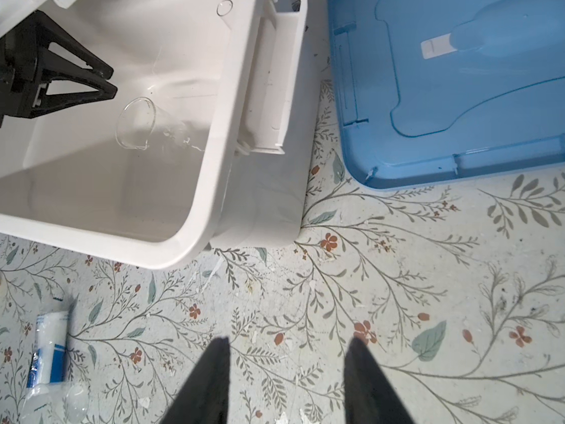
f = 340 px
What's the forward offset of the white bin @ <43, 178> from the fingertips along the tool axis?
27.4 cm
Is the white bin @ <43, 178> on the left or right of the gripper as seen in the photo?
Left
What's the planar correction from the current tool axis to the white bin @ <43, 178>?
Left by 26.9 cm, down by 10.0 cm
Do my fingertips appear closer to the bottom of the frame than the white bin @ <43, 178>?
Yes
